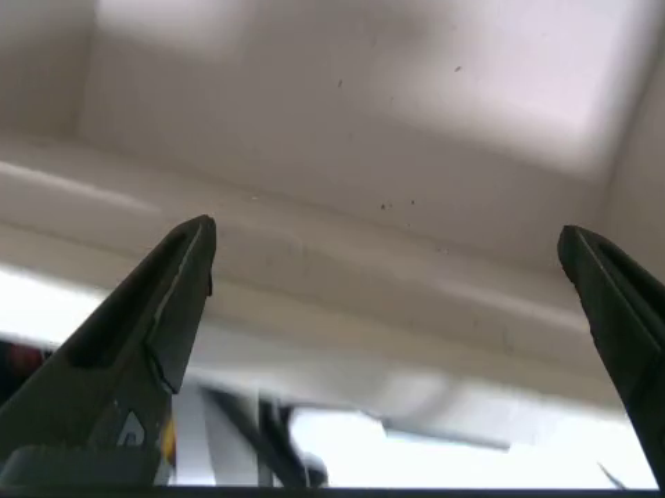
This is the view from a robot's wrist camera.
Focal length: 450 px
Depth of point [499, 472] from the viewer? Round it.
~30 centimeters

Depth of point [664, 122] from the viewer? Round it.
~23 centimeters

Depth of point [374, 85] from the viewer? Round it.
~27 centimeters

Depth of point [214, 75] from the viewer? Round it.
~27 centimeters

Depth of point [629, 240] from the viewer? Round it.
~24 centimeters

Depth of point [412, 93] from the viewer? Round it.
~27 centimeters

